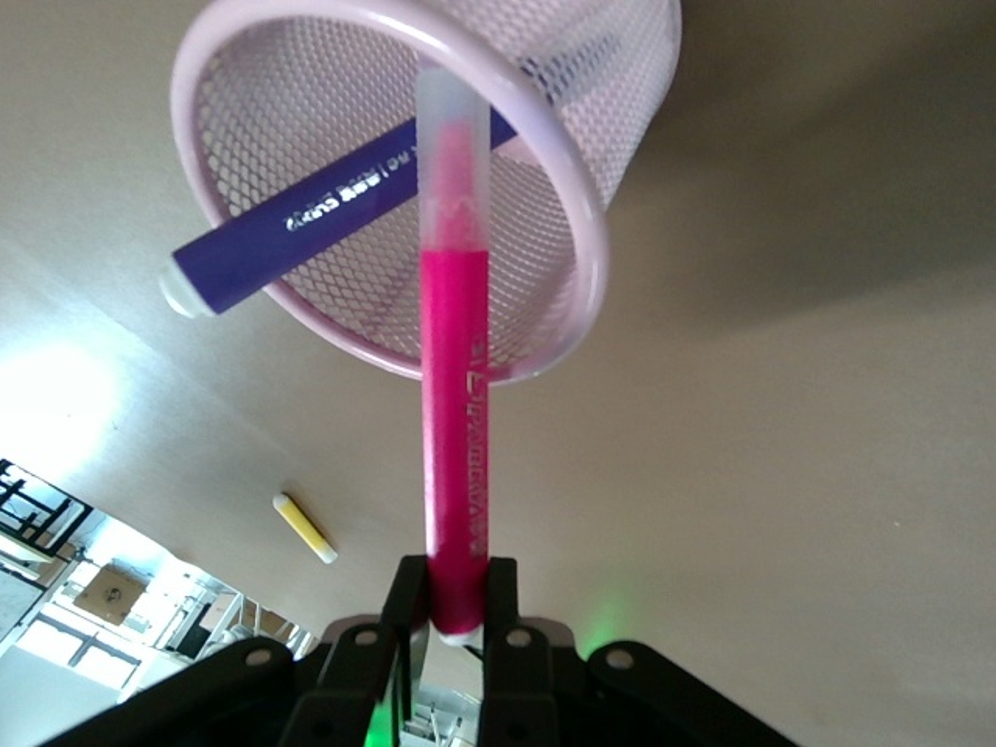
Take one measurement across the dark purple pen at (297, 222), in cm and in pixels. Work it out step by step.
Real span ≈ 1.4 cm
Edge pixels: (280, 193), (316, 254)
Span in pixels = √((316 - 280)² + (254 - 193)²) = 71 px
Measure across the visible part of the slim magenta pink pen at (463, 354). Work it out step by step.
Real span ≈ 1.3 cm
Edge pixels: (420, 354), (489, 354)
Span in pixels = 489 - 420 = 69 px
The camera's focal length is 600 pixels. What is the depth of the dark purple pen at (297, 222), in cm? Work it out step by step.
Depth = focal length · real span / span in pixels = 600 · 1.4 / 71 = 11.8 cm
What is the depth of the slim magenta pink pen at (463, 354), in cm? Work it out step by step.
Depth = focal length · real span / span in pixels = 600 · 1.3 / 69 = 11.3 cm
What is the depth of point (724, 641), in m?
0.463
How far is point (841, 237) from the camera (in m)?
0.182
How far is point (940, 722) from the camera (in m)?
0.426
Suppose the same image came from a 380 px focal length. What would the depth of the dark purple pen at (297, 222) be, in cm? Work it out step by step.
Depth = focal length · real span / span in pixels = 380 · 1.4 / 71 = 7.5 cm
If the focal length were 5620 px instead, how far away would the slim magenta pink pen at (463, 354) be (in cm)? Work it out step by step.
Depth = focal length · real span / span in pixels = 5620 · 1.3 / 69 = 105.9 cm
